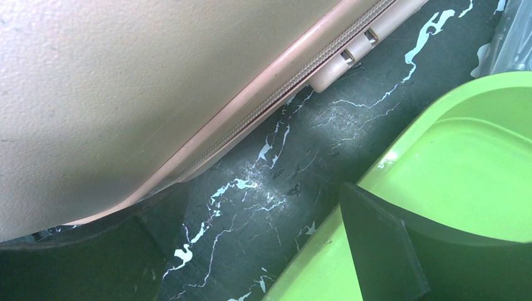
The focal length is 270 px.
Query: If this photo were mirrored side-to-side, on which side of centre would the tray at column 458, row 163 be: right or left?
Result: Left
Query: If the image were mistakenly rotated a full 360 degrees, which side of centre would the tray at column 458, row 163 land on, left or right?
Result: Right
